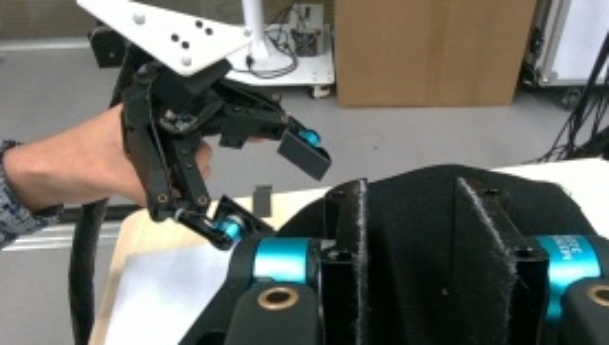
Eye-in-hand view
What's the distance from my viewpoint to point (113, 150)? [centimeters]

31.5

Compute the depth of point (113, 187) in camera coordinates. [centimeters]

32.1

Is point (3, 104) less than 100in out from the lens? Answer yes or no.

Yes

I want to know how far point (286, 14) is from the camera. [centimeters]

232.2

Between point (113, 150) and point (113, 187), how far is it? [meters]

0.024

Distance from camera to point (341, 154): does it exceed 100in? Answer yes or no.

No

